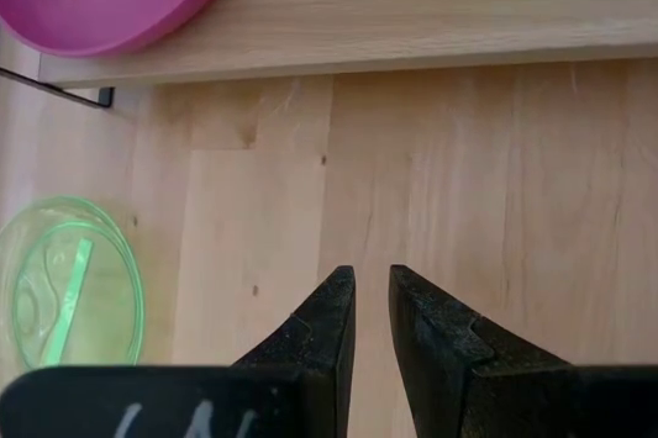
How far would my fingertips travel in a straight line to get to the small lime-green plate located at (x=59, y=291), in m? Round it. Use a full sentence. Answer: Distance from the claw tips to the small lime-green plate located at (x=59, y=291) is estimated at 0.27 m.
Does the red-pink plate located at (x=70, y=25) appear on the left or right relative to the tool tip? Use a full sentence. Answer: Relative to my fingers, the red-pink plate located at (x=70, y=25) is on my left.
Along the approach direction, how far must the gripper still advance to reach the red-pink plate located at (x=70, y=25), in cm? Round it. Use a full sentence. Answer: Along the gripper's pointing direction, the red-pink plate located at (x=70, y=25) lies ahead of the fingertips by 14 cm.
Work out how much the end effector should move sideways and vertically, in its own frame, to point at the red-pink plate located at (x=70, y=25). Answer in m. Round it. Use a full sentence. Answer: The in-plane displacement from the gripper axis to the red-pink plate located at (x=70, y=25) amounts to 0.15 m left and 0.08 m up.
